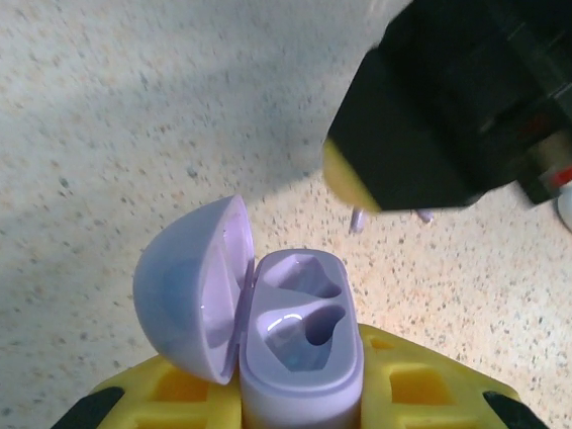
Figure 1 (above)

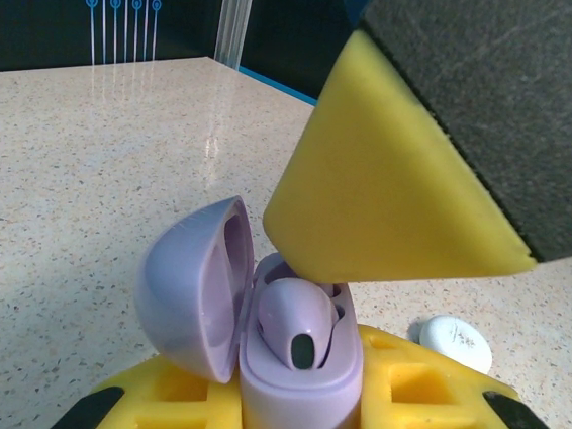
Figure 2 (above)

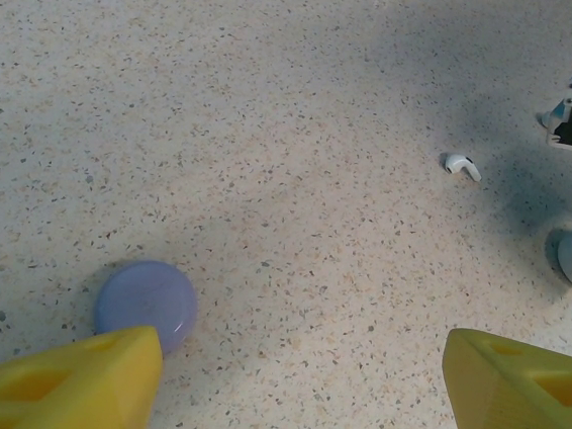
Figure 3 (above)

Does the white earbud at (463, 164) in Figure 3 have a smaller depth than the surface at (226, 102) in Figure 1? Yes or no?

no

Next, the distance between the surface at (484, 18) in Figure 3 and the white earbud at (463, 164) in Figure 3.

about 240 mm

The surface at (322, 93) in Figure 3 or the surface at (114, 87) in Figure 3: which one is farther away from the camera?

the surface at (322, 93) in Figure 3

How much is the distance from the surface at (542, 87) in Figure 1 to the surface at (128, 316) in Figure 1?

about 177 mm

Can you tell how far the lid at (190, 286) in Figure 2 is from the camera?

about 57 mm

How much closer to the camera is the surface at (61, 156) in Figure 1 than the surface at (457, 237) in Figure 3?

77 mm

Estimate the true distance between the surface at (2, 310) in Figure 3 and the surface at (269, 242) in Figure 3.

about 143 mm

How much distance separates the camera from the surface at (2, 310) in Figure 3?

about 199 mm

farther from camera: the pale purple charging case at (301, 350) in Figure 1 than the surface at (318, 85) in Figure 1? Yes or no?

no

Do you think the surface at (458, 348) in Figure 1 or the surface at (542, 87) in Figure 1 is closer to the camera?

the surface at (542, 87) in Figure 1

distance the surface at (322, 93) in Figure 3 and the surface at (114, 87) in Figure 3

about 156 mm

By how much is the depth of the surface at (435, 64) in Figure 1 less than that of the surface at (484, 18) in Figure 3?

326 mm

